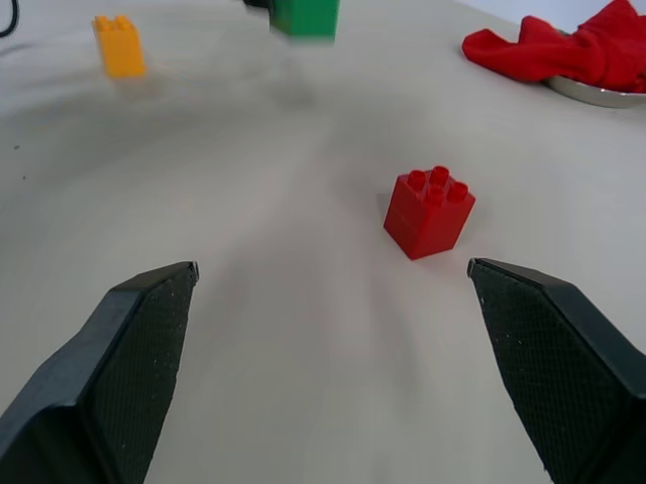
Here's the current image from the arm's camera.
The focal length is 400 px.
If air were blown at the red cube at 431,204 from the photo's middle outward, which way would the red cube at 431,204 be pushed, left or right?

right

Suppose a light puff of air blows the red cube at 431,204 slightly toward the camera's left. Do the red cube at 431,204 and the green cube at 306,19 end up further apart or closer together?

closer together

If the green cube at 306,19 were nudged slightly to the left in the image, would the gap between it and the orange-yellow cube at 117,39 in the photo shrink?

yes

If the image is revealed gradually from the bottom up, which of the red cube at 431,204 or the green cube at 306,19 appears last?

the green cube

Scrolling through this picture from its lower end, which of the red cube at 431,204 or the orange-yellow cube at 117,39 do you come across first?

the red cube

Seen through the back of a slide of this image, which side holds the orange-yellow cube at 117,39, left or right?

right

